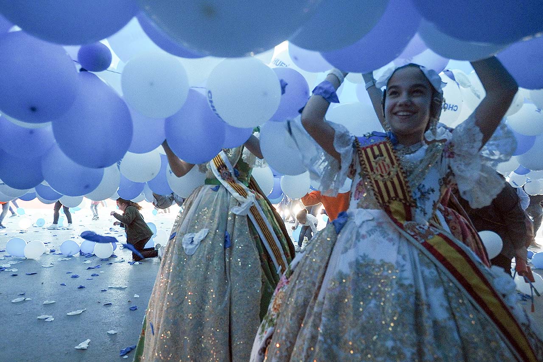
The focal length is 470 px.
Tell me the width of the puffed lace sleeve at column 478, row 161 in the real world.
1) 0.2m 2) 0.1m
1)
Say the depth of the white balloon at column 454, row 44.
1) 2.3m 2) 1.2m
2)
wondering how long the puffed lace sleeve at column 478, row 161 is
0.3m
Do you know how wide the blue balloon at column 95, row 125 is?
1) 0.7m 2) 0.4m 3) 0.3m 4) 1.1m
3)
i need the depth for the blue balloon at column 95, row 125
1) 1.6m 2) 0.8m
1)
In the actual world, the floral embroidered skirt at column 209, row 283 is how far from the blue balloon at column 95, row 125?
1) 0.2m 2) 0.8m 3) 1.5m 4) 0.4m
2)
